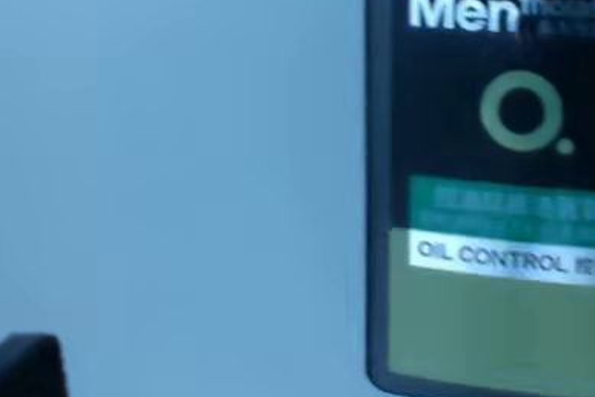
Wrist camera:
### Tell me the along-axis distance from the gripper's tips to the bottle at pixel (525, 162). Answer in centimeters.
approximately 6.2 cm

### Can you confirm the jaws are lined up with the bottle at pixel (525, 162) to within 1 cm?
no

